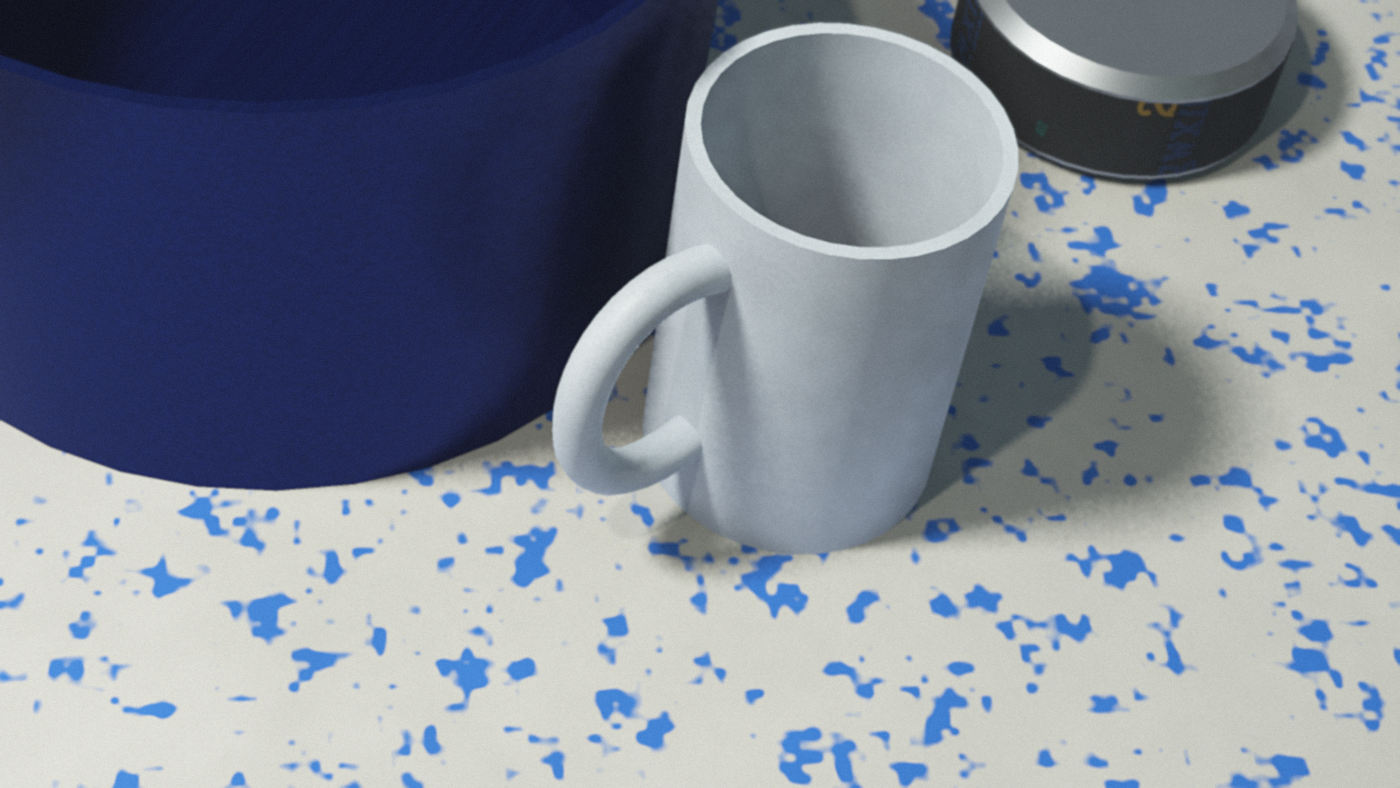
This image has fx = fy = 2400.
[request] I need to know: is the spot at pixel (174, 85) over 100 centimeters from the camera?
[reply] Nope
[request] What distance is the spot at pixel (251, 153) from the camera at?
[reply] 43.8 centimeters
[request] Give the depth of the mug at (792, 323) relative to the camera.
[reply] 46.8 centimeters
